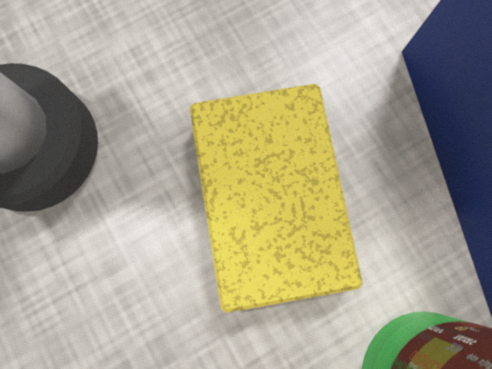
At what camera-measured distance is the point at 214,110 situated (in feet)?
0.75

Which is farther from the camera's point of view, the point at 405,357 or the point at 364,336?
the point at 364,336

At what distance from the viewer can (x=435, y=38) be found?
0.750 ft

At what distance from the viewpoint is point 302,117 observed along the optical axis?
228mm

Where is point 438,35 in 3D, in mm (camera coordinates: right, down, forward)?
(104, -80, 225)

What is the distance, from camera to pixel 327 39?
0.27m

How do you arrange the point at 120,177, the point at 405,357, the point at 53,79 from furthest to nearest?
1. the point at 120,177
2. the point at 53,79
3. the point at 405,357

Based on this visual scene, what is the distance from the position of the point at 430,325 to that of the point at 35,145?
219 millimetres

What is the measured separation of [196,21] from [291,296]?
0.18 meters

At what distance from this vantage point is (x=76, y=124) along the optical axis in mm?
227

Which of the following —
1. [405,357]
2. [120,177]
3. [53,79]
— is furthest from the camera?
[120,177]

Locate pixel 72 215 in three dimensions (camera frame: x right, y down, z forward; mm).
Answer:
(-104, 19, 251)

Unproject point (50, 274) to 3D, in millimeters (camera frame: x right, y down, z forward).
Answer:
(-115, 53, 245)

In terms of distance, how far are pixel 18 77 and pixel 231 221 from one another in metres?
0.14

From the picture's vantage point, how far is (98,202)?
0.827 ft

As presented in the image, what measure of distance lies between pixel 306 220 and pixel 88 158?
0.13 meters

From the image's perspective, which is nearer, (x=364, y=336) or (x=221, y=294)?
(x=221, y=294)

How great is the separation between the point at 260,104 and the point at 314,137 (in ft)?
0.11

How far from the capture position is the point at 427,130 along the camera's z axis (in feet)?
0.86

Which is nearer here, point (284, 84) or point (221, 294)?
point (221, 294)

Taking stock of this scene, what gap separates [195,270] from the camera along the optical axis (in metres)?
0.24

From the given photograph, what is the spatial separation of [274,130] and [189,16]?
10.8 cm

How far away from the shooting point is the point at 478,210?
8.98 inches
